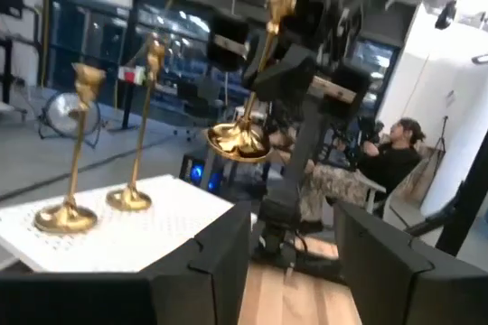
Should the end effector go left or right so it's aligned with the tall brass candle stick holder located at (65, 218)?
Left.
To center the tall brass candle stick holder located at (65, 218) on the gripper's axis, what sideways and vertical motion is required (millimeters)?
268 millimeters left; 134 millimeters down.
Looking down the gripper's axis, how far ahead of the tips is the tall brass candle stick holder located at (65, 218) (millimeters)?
226 millimeters.
